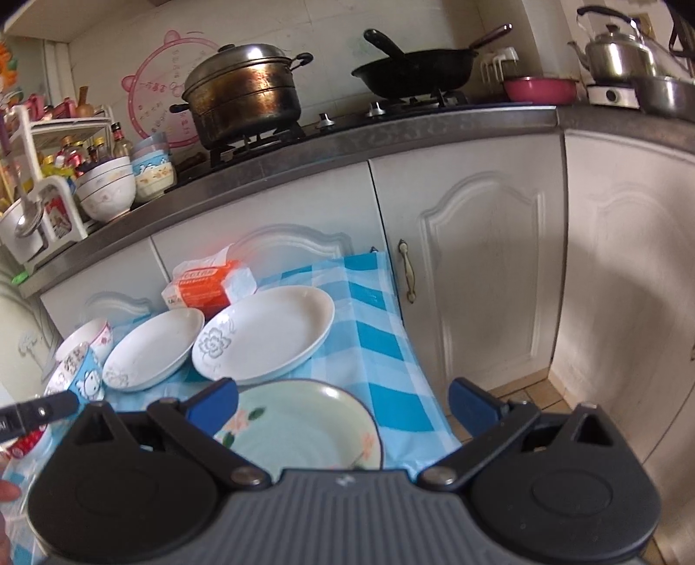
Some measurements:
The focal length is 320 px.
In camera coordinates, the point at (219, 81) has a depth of 505 millimetres.
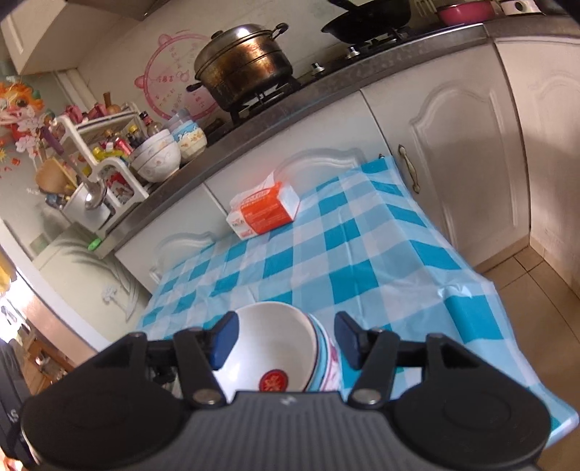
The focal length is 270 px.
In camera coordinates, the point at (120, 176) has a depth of 566 millimetres.
